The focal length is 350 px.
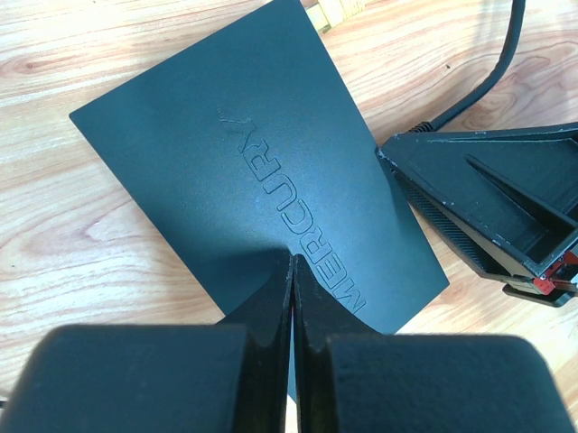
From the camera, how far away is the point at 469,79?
0.206 metres

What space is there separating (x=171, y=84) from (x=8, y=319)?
0.376 feet

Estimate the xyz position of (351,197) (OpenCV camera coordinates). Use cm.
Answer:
(2.6, -1.0, 15.9)

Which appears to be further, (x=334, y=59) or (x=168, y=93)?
(x=334, y=59)

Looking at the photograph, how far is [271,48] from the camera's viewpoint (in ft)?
0.450

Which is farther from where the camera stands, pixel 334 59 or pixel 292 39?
pixel 334 59

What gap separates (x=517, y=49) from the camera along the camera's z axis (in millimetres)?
216

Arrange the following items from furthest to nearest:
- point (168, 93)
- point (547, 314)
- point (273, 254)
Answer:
point (547, 314) > point (273, 254) > point (168, 93)

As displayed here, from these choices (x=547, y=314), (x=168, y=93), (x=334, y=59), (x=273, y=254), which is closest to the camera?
(x=168, y=93)

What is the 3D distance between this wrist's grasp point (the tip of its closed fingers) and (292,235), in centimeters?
1.3

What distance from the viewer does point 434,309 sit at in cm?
21.6

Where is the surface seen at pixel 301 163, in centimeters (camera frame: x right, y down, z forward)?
(0.3, -2.3, 14.8)

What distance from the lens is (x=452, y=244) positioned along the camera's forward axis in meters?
0.186

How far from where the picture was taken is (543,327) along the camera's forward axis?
0.252 m

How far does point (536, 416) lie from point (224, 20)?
0.173 m

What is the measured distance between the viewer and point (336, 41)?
17.5 centimetres

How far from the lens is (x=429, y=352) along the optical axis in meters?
0.032

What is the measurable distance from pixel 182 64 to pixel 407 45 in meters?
0.126

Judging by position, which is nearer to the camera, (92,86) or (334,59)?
(92,86)

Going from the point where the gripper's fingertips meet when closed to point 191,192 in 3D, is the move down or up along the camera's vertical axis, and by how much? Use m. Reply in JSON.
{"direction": "up", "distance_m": 0.031}

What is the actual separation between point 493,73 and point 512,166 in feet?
0.253

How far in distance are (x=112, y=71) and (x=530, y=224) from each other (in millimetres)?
183

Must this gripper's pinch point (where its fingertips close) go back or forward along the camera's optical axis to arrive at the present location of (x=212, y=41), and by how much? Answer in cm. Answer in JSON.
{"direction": "back", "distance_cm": 2.0}

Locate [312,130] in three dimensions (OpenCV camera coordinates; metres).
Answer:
(0.007, -0.037, 0.148)

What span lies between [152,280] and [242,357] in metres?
0.139

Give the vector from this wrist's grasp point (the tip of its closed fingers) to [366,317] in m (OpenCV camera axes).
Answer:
(0.035, 0.027, 0.019)

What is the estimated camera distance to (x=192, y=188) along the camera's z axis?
13.4 centimetres
